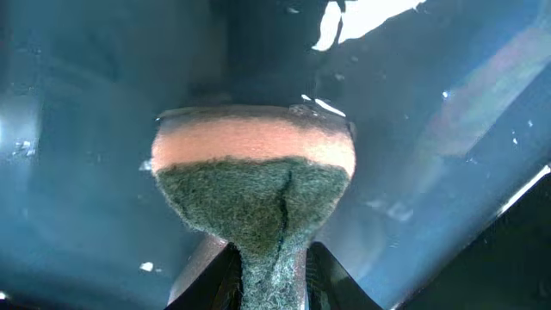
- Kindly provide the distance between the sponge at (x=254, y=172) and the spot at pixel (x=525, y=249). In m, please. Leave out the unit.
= 0.098
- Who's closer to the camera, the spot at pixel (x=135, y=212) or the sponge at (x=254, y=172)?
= sponge at (x=254, y=172)
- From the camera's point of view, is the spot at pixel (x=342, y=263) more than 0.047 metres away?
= yes
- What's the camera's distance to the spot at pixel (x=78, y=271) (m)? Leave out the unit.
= 0.117
